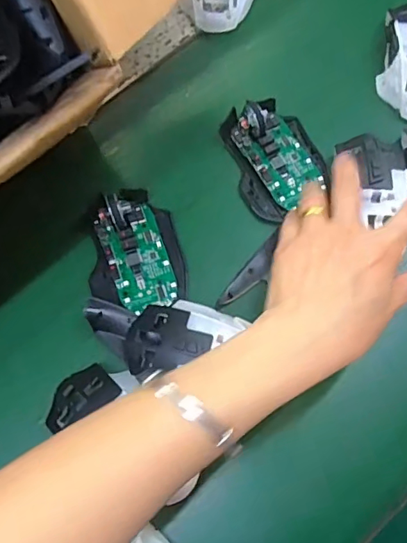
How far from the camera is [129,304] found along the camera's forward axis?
37.5 cm

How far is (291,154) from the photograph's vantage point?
41.0cm

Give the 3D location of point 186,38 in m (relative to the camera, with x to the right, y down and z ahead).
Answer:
(-0.014, -0.211, 0.468)

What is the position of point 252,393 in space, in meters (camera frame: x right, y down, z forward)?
(0.025, 0.062, 0.236)

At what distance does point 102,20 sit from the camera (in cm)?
27.1

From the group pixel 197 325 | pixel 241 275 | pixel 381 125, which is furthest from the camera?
pixel 381 125

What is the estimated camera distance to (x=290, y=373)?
24.5 centimetres

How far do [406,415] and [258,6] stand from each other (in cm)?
39.0

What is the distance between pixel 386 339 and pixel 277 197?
0.474ft

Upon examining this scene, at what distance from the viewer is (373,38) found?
45.2 centimetres

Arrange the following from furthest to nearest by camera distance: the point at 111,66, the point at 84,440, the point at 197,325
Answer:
1. the point at 197,325
2. the point at 111,66
3. the point at 84,440

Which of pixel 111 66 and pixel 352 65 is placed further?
pixel 352 65

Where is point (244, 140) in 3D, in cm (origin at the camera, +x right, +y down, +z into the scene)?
(3.5, -10.8, 41.1)

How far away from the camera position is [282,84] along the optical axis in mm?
450

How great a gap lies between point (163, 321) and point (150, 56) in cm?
25.4

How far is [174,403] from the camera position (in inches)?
9.01

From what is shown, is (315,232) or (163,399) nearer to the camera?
(163,399)

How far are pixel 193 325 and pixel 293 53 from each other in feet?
0.918

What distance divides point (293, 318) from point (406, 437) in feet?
0.555

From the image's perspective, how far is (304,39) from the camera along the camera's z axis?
1.514ft

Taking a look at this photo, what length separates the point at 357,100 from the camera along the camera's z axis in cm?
43.6

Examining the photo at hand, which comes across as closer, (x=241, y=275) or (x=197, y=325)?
(x=197, y=325)

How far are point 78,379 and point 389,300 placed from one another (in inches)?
8.76
